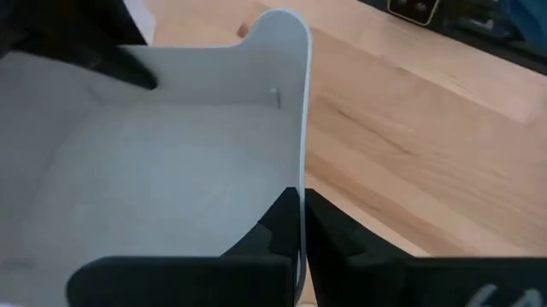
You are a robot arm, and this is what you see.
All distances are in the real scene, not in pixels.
pixel (210, 119)–pixel (187, 186) distance	49 millimeters
viewer distance to pixel (187, 186)	184 millimeters
pixel (344, 269) camera range	60 millimeters
pixel (210, 119) camera distance	196 millimeters
viewer distance to pixel (91, 157)	196 millimeters
est. distance pixel (91, 157) to pixel (368, 189)	236 millimeters
